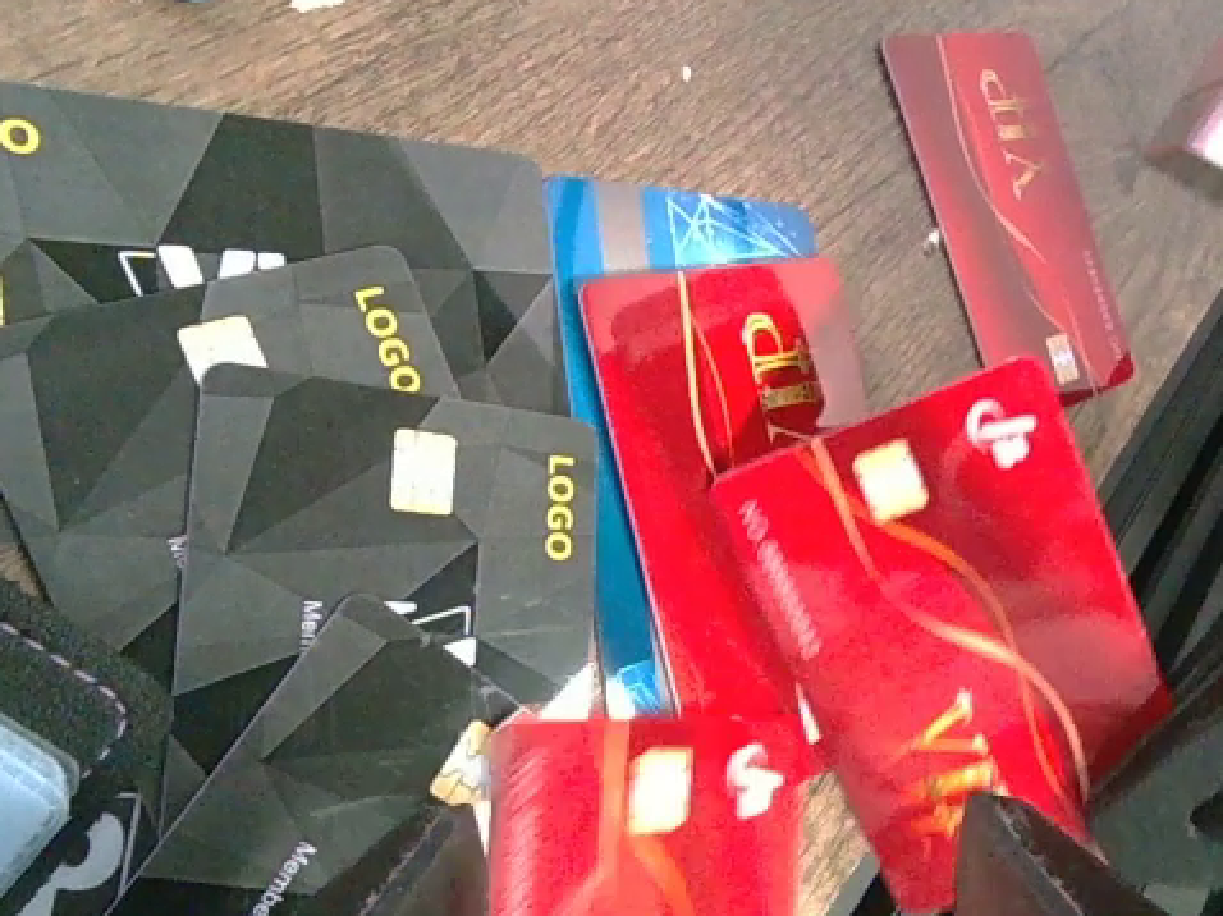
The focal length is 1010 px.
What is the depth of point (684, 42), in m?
0.175
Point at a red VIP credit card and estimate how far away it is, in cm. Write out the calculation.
Location: (930, 564)
Endpoints: (808, 702), (1121, 568)
Span in the image = √((1121 - 808)² + (702 - 568)²) = 340 px
Physical span ≈ 5.4 cm
Depth = focal length · physical span / span in the image = 1010 · 5.4 / 340 = 16.0 cm
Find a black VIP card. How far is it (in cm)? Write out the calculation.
Location: (333, 489)
Endpoints: (188, 566), (589, 599)
Span in the image = √((589 - 188)² + (599 - 566)²) = 402 px
Physical span ≈ 5.3 cm
Depth = focal length · physical span / span in the image = 1010 · 5.3 / 402 = 13.3 cm
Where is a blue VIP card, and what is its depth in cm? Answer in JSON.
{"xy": [612, 226], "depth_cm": 15.9}
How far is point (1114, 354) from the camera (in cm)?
23.5
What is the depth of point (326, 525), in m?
0.127
